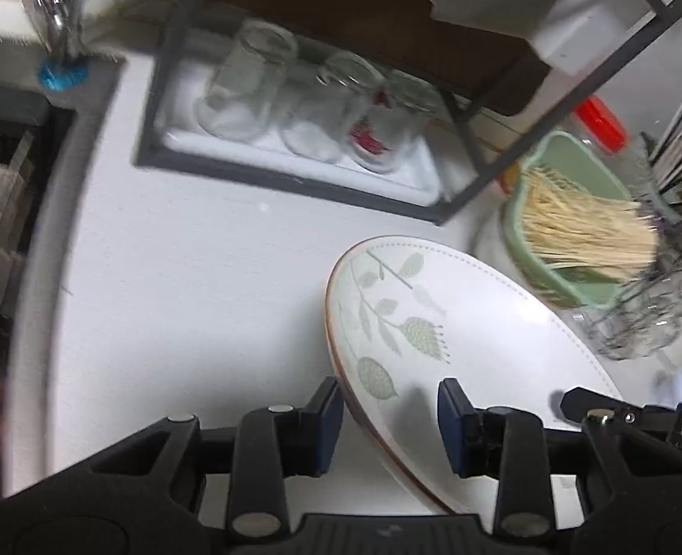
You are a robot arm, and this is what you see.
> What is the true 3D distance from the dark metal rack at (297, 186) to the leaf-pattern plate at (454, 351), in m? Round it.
0.20
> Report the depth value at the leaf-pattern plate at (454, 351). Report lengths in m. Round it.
0.22
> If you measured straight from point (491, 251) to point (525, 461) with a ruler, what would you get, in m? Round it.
0.32
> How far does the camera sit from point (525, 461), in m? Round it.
0.08
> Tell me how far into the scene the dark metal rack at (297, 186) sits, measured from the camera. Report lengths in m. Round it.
0.36
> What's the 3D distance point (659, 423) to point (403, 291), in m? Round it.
0.14
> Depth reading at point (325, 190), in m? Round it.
0.37
